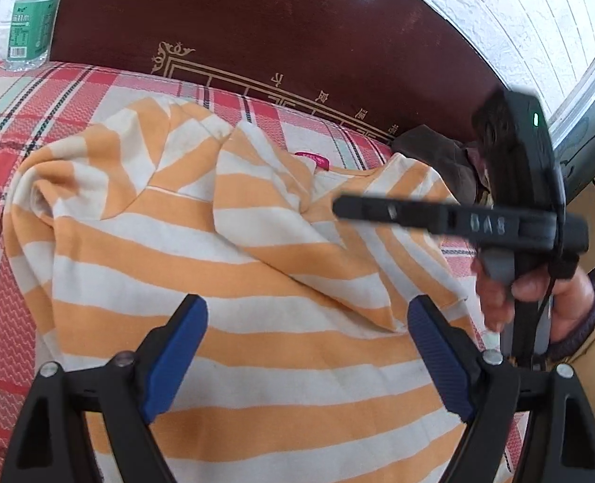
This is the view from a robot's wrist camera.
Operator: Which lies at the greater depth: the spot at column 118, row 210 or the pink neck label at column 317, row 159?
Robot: pink neck label at column 317, row 159
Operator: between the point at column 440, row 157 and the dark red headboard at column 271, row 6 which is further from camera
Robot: point at column 440, row 157
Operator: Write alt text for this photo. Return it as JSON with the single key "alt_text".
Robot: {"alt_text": "An orange-and-white striped garment lies on a plaid sheet in front of a dark red panel, with black gripper jaws in the foreground and a hand holding a second black device."}
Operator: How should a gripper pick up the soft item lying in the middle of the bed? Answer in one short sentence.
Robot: Pinch a loose fold of the fabric and lift it slowly so it doesn't snag or stretch.
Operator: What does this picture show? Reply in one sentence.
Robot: A striped top is spread out on checked bedding, with two dark gripper fingers reaching in from the bottom and a person's hand holding another black device on the right.
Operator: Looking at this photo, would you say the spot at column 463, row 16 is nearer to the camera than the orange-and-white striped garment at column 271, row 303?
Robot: Nope.
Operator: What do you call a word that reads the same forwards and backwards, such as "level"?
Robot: A palindrome
